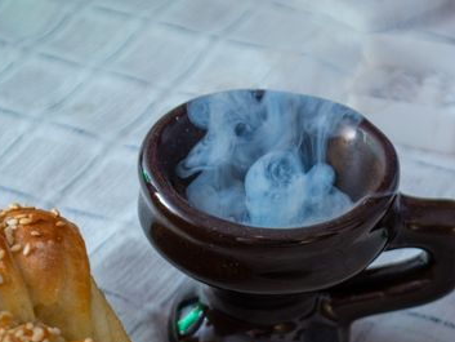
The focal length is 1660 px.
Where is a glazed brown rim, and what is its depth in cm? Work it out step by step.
Pixel: (254, 234)
Edge pixels: (141, 182), (386, 203)
Size in pixels = √((386 - 141)² + (203 - 182)²) = 246 px
Real size ≈ 8.4 cm
Depth = focal length × real size / size in pixels = 1660 × 8.4 / 246 = 56.7 cm
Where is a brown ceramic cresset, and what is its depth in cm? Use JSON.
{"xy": [297, 267], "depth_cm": 56.7}
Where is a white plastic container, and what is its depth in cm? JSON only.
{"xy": [419, 90], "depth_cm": 75.8}
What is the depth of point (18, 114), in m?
0.752
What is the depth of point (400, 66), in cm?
78.2
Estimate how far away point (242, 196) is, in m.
0.601
